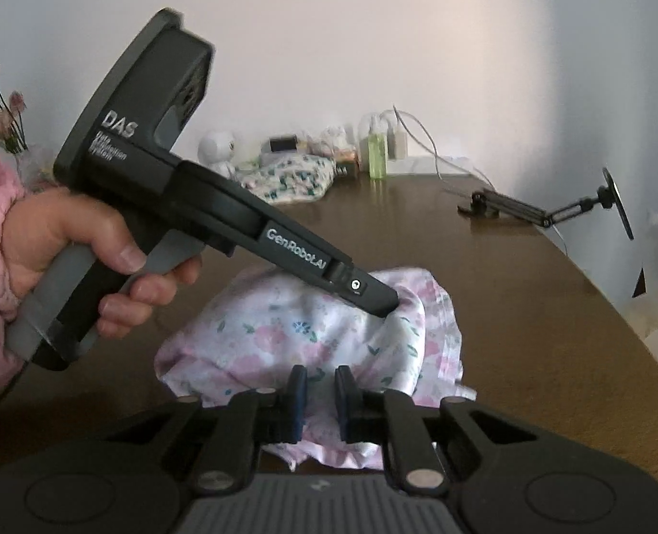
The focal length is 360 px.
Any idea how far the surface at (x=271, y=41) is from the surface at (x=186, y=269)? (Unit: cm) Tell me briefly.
My estimate is 73.6 cm.

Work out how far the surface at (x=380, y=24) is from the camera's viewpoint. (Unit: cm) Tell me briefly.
Roughly 64.8 cm from the viewpoint.

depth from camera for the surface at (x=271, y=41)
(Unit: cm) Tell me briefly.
Looks like 69.5 cm.

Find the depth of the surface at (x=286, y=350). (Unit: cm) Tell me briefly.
Depth: 13.9 cm.

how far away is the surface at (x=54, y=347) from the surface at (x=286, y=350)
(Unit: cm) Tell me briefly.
11.7 cm or so.

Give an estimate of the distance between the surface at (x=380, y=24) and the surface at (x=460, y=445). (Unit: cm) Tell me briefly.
Estimated: 82.0 cm.

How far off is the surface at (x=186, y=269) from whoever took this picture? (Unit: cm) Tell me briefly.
Looks like 17.5 cm.

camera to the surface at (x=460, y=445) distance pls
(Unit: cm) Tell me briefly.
About 6.9 cm from the camera.

